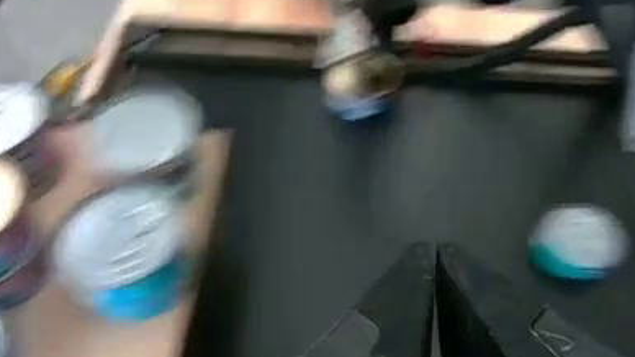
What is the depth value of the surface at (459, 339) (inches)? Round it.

About 3 inches.

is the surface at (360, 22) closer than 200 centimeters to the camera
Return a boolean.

True

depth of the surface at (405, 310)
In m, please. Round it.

About 0.07 meters.

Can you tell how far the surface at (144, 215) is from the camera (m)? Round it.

About 0.40 meters.

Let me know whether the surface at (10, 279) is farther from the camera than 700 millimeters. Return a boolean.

False

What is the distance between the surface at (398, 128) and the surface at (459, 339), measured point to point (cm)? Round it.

About 64 centimeters.

